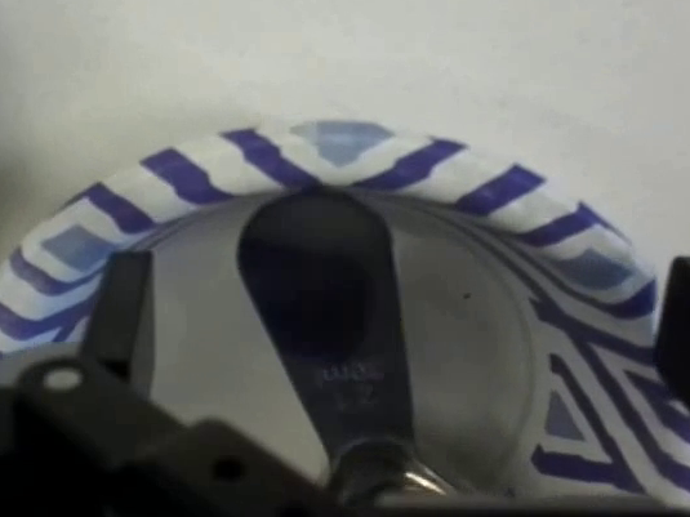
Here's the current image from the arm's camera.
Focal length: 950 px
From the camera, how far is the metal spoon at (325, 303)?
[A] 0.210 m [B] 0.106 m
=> [A]
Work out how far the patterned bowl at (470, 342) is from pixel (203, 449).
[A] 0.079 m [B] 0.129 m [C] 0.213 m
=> [B]
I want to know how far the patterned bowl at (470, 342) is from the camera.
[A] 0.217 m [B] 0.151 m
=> [A]
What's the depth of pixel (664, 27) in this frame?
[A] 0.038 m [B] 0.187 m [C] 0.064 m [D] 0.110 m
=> [B]
